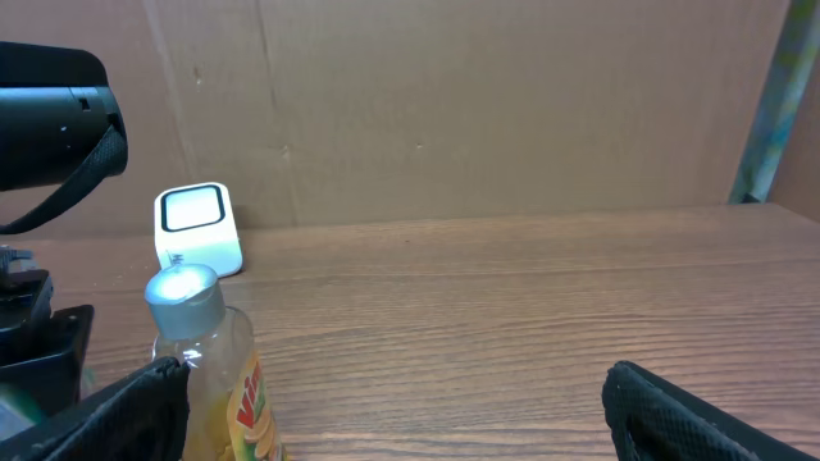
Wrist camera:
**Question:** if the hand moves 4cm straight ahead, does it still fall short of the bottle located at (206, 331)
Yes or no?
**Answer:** yes

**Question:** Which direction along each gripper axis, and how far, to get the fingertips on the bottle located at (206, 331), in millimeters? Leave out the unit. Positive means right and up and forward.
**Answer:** -92, -50, 80

